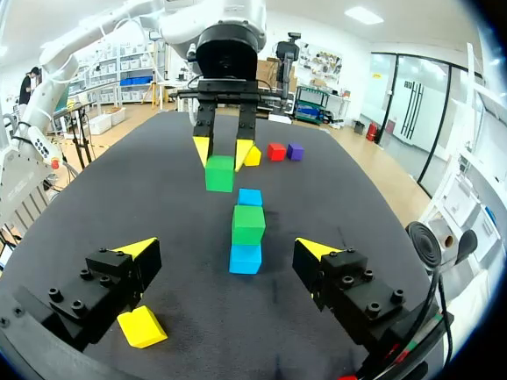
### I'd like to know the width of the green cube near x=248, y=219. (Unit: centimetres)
3.1 centimetres

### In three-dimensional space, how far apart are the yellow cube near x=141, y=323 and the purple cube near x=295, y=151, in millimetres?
420 millimetres

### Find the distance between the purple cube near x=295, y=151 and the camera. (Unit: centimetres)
41.4 centimetres

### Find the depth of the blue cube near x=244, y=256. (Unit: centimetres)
17.3 centimetres

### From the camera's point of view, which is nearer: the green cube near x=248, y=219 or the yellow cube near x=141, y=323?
the yellow cube

